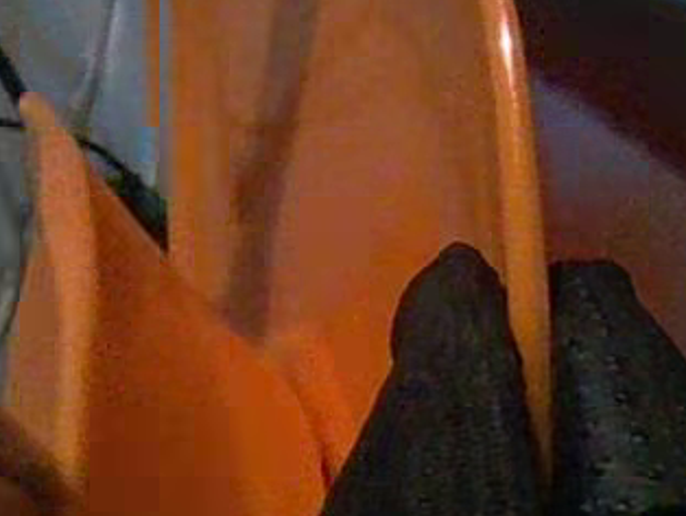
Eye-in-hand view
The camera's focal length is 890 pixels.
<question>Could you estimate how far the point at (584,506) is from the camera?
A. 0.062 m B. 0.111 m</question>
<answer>A.</answer>
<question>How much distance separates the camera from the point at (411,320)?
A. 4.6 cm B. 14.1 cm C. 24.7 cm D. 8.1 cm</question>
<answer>D.</answer>
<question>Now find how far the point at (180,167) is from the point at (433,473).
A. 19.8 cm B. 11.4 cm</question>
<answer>A.</answer>
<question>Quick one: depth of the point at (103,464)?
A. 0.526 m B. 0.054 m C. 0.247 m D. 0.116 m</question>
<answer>D.</answer>
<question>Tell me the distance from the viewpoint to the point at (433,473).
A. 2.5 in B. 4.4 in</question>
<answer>A.</answer>
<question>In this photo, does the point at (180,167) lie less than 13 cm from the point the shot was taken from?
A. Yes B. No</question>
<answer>B.</answer>
